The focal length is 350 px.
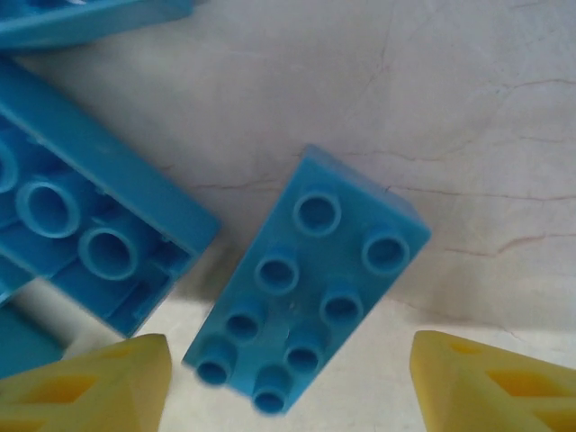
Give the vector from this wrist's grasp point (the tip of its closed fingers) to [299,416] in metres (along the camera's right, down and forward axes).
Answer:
(0.004, 0.033, 0.027)

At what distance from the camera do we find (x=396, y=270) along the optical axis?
0.234 ft

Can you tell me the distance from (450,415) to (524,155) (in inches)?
2.41

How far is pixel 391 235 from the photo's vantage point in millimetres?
68

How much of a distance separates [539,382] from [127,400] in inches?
3.18

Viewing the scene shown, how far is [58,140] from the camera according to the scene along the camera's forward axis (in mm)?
74

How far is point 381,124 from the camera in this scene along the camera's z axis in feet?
0.276

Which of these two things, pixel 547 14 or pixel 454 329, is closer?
pixel 547 14

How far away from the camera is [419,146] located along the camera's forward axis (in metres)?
0.085

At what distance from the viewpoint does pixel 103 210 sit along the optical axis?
0.268 feet

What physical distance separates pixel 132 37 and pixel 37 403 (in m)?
0.079

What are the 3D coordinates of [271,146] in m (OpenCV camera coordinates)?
(-0.003, -0.018, 0.089)

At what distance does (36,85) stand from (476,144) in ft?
0.342

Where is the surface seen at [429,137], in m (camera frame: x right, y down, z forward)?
(0.035, -0.019, 0.084)

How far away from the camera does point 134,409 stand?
0.240 feet

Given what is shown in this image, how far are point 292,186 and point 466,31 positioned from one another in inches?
2.00

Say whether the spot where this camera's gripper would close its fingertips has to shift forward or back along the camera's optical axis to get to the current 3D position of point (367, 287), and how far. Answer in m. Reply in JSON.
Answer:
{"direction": "back", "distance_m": 0.017}

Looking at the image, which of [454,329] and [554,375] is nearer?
[554,375]

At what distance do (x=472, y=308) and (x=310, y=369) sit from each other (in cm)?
5.1

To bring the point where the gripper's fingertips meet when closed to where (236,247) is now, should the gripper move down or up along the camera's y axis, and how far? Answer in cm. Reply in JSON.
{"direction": "up", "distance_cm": 2.6}

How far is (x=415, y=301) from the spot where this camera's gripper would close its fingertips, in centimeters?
3.8

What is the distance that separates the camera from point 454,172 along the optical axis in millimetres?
86

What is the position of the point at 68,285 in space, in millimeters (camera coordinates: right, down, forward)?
(-51, 16, 84)

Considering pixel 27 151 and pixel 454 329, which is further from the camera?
pixel 454 329

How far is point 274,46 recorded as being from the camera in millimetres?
81
